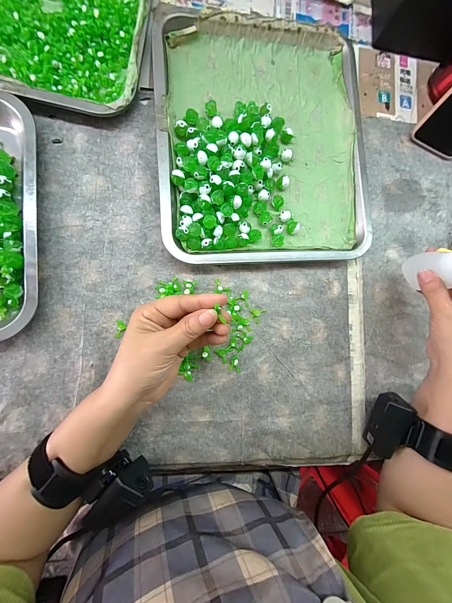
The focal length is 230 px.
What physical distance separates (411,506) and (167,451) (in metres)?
0.27

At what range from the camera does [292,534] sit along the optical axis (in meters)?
0.22

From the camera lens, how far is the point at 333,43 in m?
0.31

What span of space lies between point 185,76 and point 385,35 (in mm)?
290

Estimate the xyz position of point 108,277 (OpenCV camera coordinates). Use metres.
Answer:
(-0.135, -0.027, 0.270)

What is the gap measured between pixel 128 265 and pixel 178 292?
2.56 inches

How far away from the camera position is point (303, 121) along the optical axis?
0.32 meters

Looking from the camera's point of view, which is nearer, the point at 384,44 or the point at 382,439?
the point at 382,439

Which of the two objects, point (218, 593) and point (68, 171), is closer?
point (218, 593)

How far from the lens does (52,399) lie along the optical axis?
0.25 metres

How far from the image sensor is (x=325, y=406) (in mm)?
295

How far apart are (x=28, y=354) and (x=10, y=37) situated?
35.0 centimetres

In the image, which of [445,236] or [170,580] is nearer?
[170,580]

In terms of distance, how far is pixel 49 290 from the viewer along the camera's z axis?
0.26m

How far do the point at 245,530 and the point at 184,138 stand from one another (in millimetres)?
427

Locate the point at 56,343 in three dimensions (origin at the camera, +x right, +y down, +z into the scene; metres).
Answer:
(-0.186, 0.046, 0.257)

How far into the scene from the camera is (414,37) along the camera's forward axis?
1.089ft

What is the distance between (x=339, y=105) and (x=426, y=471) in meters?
0.46

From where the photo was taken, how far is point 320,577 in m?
0.18

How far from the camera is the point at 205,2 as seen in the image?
1.015 ft

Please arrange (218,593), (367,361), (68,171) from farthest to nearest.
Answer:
(367,361)
(68,171)
(218,593)

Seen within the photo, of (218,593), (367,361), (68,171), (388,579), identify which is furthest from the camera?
(367,361)

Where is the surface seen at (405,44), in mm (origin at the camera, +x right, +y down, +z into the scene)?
(260, -371, 339)
